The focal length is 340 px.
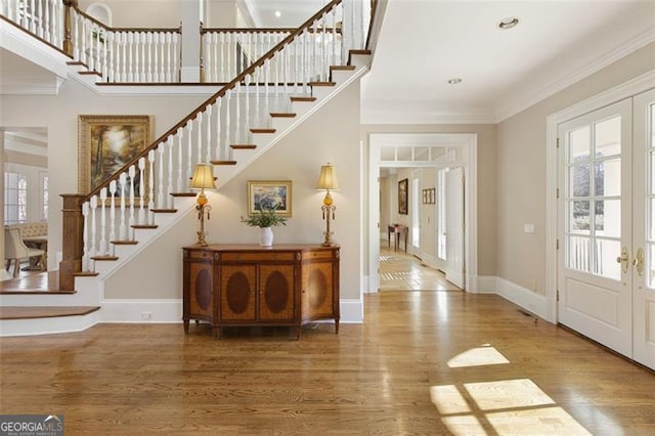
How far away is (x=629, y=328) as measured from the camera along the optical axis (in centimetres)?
298

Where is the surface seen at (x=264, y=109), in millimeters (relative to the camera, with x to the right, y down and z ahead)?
(-787, -1363, 4242)

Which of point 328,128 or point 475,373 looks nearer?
point 475,373

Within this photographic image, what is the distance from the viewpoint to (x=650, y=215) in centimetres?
282

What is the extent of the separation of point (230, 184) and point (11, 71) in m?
3.30

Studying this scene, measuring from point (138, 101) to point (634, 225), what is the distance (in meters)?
6.11

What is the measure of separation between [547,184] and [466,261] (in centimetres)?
186

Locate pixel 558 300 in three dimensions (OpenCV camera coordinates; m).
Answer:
(2.68, 0.96, 3.94)

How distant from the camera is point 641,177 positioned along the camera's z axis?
9.38ft

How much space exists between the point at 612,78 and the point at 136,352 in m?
5.11

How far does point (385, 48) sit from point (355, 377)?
3.09 meters

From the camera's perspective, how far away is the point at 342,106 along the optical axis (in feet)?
13.2

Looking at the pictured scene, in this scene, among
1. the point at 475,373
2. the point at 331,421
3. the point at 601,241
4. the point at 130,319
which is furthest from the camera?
the point at 130,319

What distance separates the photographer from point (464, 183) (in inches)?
221

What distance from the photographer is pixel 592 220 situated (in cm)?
344

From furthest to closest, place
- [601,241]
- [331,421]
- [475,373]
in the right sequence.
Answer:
[601,241], [475,373], [331,421]

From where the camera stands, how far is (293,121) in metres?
3.99

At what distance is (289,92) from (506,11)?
8.07ft

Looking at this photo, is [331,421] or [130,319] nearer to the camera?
[331,421]

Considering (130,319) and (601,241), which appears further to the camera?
(130,319)

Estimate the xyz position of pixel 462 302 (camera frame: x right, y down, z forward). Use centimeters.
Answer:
(192, 121, 485)

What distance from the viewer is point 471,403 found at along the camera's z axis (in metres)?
2.33

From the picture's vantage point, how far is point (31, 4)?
167 inches
